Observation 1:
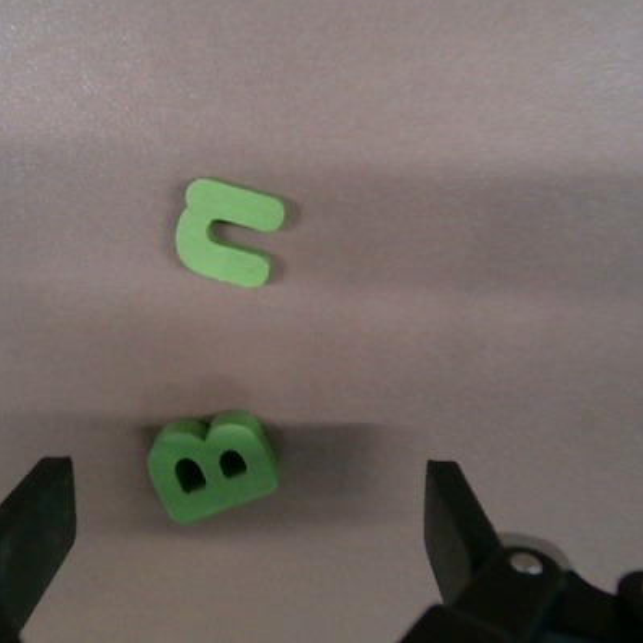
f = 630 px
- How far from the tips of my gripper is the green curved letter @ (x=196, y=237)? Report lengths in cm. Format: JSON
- {"result_cm": 7.0}
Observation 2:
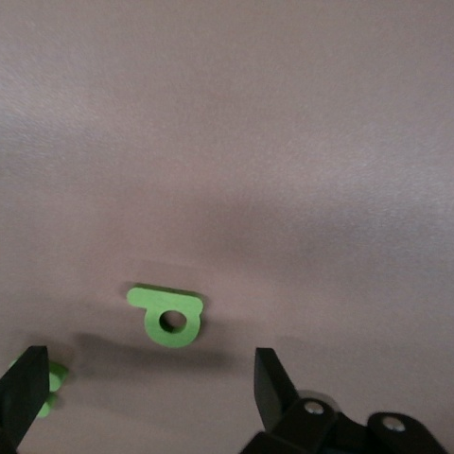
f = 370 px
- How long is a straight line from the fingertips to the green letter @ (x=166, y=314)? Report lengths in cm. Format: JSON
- {"result_cm": 2.6}
